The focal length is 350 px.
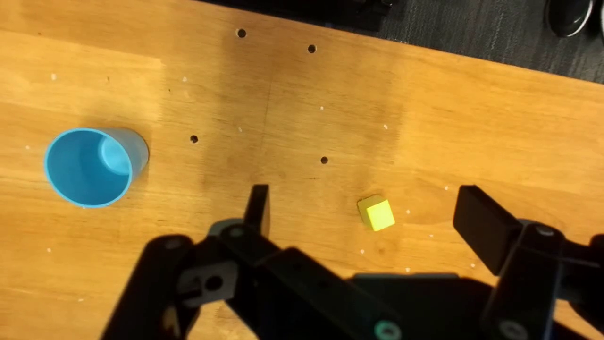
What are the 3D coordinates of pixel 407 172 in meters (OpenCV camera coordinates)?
(0.135, 0.002, 0.449)

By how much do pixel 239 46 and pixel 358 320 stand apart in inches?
14.94

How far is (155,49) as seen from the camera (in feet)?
1.28

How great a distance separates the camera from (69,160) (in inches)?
14.28

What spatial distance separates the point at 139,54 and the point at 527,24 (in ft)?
4.04

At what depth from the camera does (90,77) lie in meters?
0.39

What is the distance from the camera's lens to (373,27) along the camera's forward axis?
1.08 m

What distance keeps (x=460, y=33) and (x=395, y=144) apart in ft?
2.92

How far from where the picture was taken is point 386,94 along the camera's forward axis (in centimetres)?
42.3

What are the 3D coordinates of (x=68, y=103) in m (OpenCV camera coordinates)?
(-0.268, -0.077, 0.396)

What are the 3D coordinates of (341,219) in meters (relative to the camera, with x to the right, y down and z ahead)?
(0.051, 0.063, 0.453)

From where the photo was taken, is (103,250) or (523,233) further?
(103,250)

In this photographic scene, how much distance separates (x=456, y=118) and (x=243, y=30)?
0.28 m

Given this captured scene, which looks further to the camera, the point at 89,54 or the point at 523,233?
the point at 89,54

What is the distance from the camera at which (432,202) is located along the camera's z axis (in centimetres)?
46.1

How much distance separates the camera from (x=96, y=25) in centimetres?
38.1

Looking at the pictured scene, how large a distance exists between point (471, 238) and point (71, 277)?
1.584 feet

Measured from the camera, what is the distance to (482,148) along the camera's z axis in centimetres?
44.8

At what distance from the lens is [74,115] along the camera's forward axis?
400 mm

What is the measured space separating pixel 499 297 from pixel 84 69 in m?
0.45
